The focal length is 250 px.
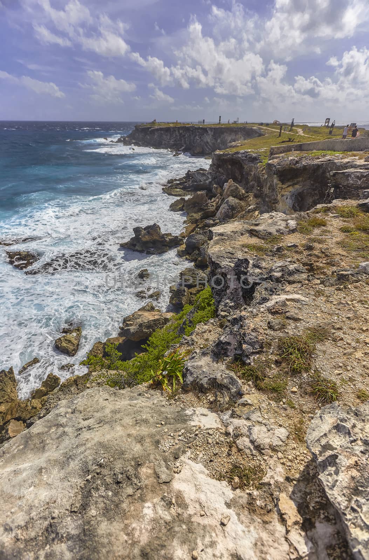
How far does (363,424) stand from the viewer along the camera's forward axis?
4168 mm

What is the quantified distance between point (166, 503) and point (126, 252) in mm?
22256

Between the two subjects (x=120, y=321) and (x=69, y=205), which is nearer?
(x=120, y=321)

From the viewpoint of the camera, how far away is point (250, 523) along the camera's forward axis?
3672 mm

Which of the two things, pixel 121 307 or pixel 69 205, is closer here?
pixel 121 307

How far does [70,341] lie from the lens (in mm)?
14828

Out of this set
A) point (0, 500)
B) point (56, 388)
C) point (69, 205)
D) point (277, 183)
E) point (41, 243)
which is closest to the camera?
point (0, 500)

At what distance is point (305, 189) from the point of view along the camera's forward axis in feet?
60.5

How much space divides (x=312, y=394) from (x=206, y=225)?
74.8 feet

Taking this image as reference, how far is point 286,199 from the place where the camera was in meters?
19.2

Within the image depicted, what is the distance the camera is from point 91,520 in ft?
12.4

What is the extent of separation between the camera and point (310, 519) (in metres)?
3.61

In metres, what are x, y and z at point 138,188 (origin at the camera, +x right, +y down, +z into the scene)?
(-7.91, -15.90, 44.19)

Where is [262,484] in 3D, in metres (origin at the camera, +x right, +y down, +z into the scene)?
(1.26, 3.29, 4.10)

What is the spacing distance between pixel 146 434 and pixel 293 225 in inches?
417

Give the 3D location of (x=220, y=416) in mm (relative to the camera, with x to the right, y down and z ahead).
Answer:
(791, 2969, 5523)

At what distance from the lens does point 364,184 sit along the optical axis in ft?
46.1

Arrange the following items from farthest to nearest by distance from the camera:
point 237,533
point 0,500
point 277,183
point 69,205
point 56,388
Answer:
point 69,205 > point 277,183 > point 56,388 > point 0,500 > point 237,533

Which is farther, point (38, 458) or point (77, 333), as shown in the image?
point (77, 333)

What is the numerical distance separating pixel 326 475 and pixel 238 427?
1724 mm

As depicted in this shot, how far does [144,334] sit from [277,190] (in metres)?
14.8

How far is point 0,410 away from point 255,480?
11.5 meters

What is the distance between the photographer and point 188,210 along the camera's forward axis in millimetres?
33219
